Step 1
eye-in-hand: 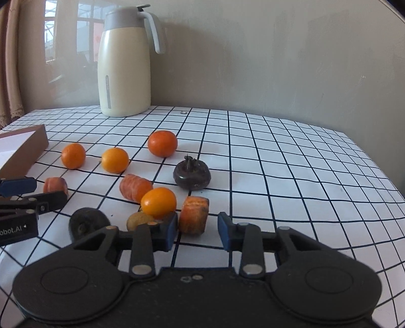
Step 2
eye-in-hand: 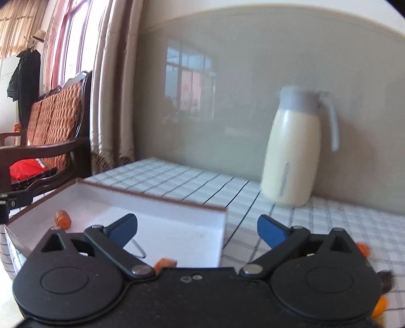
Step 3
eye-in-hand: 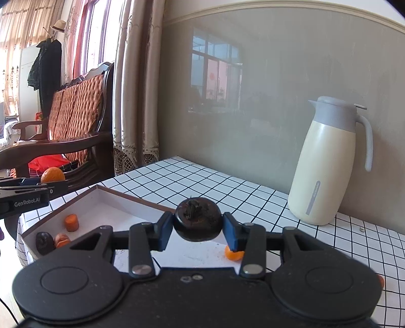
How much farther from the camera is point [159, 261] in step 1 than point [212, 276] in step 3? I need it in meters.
0.090 m.
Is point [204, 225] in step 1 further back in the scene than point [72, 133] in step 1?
No.
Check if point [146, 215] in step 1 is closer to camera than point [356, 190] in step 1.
Yes.
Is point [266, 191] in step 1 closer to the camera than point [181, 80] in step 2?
Yes.
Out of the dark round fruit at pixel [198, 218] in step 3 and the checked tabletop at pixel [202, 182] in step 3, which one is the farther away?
The checked tabletop.
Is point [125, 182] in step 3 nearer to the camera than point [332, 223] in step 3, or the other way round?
Point [332, 223] in step 3.
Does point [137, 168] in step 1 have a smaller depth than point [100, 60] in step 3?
Yes.
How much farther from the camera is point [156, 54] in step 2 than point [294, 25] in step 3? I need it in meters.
0.279 m.
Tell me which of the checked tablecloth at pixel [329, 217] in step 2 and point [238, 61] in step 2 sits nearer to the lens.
The checked tablecloth at pixel [329, 217] in step 2.
